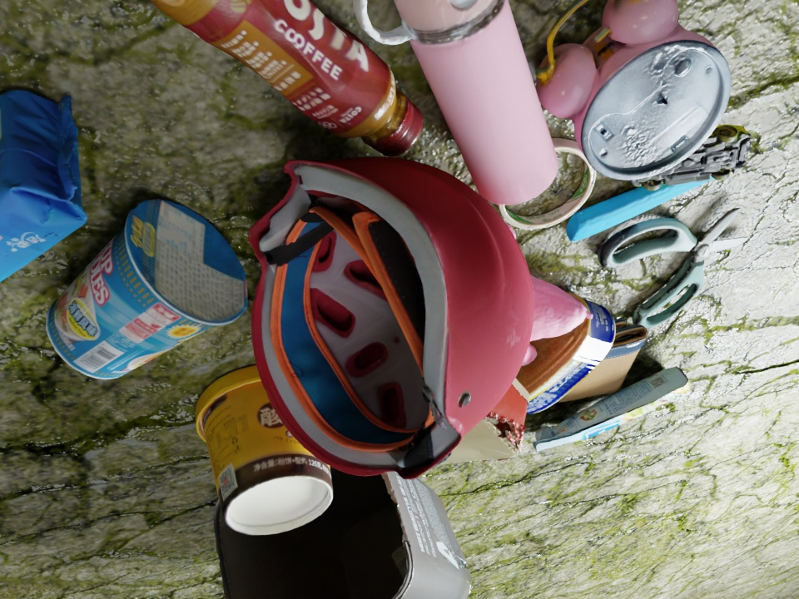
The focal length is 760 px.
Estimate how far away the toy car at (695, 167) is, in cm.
64.3
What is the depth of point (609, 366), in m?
0.818
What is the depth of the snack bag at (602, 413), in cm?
89.5
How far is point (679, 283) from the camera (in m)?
0.749
